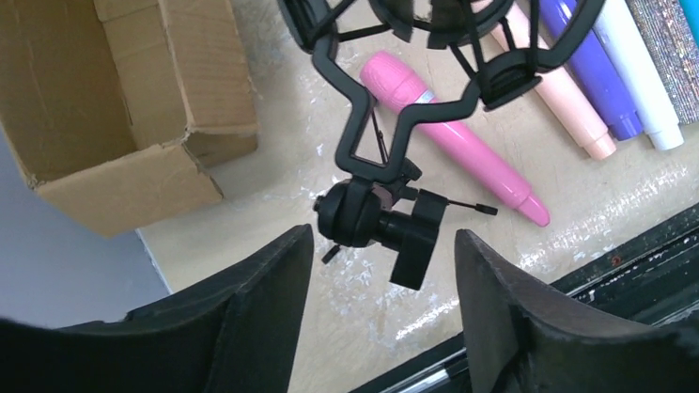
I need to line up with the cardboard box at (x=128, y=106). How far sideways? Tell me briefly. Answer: I'd say 29.0cm to the left.
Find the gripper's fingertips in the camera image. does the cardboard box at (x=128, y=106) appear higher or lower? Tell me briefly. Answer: In the camera image, the cardboard box at (x=128, y=106) appears higher than the gripper's fingertips.
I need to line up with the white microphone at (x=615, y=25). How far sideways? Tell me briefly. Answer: I'd say 21.0cm to the right.
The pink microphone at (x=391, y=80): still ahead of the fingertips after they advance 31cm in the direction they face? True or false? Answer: False.
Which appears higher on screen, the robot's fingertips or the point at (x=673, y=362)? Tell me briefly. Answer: In the camera image, the robot's fingertips appear higher than the point at (x=673, y=362).
